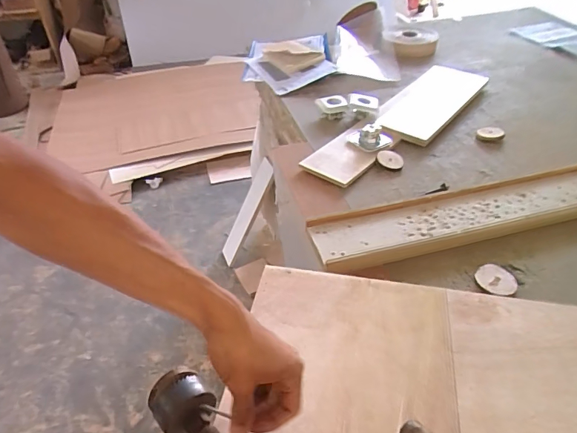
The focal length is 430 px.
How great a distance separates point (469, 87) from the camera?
1.093 metres

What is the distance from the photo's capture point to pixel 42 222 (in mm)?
337

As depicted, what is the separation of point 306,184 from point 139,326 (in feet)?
3.269

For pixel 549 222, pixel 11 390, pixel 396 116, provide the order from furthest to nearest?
pixel 11 390 → pixel 396 116 → pixel 549 222

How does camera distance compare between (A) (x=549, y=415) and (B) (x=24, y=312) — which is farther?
(B) (x=24, y=312)

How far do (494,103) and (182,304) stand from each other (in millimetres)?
961

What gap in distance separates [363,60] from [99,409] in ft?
4.378

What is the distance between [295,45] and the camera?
128.6 centimetres

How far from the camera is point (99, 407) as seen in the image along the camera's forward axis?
1331 millimetres

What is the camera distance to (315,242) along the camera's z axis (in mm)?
710

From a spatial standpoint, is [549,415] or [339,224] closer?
[549,415]

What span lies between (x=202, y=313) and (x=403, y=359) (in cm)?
27.1

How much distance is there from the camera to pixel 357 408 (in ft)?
1.591

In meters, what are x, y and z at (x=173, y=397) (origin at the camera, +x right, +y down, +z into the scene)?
(-0.120, 0.188, 0.443)

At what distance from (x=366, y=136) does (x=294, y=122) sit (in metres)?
0.273

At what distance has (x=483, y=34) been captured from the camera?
53.69 inches

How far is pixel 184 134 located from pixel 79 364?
1336 mm

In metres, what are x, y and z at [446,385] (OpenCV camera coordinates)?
(0.185, 0.198, 0.499)

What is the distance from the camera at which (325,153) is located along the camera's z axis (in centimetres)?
90.1

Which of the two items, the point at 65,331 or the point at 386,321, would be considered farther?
the point at 65,331

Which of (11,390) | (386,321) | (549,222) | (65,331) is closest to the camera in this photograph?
(386,321)

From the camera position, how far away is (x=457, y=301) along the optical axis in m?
0.586

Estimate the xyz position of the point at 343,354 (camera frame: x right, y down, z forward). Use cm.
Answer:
(7.0, 17.5, 53.9)
